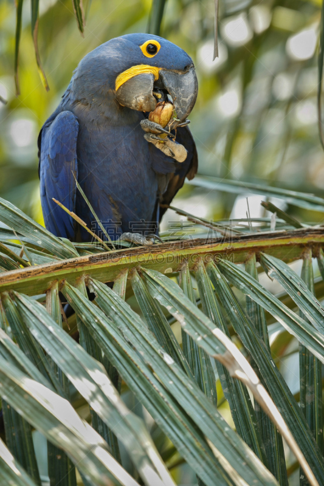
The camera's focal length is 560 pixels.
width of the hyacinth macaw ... 243 millimetres
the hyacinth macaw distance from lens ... 885 millimetres
